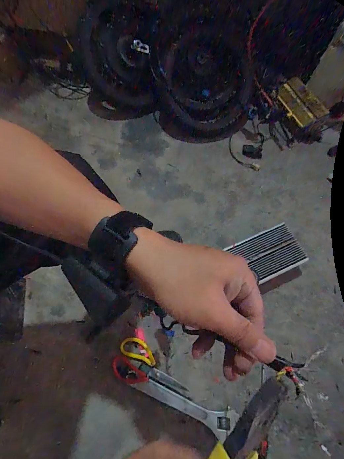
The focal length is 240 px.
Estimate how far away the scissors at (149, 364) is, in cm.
64.7
